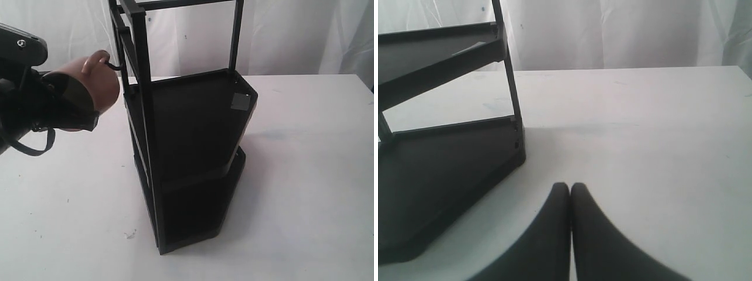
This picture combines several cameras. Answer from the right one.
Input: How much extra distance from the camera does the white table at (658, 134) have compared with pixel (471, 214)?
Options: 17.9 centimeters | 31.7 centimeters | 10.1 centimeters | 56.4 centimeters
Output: 10.1 centimeters
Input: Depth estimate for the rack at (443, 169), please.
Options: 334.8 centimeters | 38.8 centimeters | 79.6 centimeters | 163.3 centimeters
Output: 38.8 centimeters
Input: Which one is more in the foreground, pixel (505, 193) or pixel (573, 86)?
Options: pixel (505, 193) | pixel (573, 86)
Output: pixel (505, 193)
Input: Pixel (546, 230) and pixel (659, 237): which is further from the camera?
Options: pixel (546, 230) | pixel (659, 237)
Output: pixel (659, 237)
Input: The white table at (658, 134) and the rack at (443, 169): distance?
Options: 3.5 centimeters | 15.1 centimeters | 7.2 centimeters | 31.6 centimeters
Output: 31.6 centimeters
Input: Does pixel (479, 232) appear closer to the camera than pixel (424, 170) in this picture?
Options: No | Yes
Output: Yes
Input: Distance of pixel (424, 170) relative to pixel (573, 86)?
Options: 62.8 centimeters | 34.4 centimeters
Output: 34.4 centimeters
